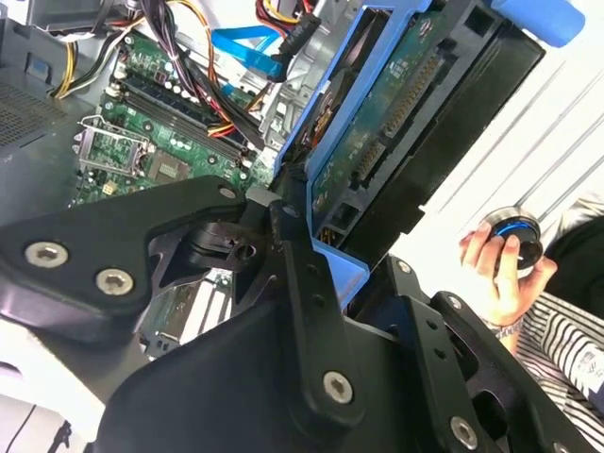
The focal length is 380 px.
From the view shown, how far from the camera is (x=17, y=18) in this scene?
221 mm

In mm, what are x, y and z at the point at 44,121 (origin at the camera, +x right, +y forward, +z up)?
(-233, 338, 94)

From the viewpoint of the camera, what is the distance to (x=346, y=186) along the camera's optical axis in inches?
4.50

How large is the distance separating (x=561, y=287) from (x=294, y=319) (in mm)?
816

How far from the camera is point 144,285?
2.64 inches

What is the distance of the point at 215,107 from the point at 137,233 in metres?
0.282

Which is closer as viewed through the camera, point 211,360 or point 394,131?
point 211,360

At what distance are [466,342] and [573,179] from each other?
0.440 metres

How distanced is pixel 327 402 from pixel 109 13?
0.353 meters

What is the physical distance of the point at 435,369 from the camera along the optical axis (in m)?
0.077

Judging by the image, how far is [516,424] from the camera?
3.33 inches

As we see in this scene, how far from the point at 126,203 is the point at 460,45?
0.089 meters

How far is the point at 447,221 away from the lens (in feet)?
1.547

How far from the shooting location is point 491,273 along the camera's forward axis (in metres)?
0.434

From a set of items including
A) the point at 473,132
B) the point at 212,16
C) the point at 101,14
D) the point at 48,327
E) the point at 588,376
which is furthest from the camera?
the point at 588,376

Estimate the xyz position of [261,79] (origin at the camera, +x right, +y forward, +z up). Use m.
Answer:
(-0.039, 0.379, 0.147)

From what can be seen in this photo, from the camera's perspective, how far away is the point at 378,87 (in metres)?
0.119

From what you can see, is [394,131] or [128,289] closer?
[128,289]

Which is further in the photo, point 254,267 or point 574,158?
point 574,158

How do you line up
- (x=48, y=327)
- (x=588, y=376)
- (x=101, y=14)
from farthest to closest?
(x=588, y=376), (x=101, y=14), (x=48, y=327)

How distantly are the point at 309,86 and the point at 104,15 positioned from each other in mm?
186

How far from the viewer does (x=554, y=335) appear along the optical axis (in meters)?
0.654

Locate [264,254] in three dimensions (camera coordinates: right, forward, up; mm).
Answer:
(-10, 106, -8)
